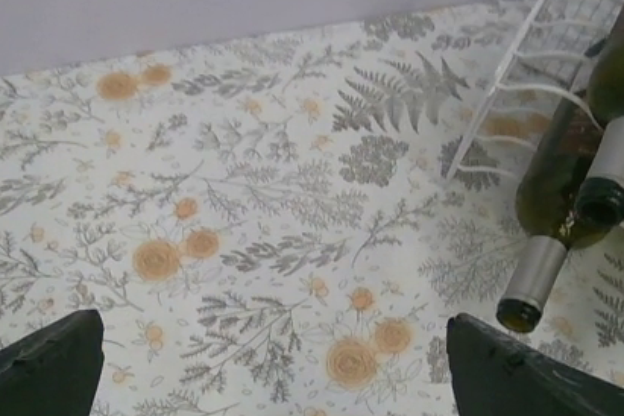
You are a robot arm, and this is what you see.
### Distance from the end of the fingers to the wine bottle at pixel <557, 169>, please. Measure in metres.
0.364 metres.

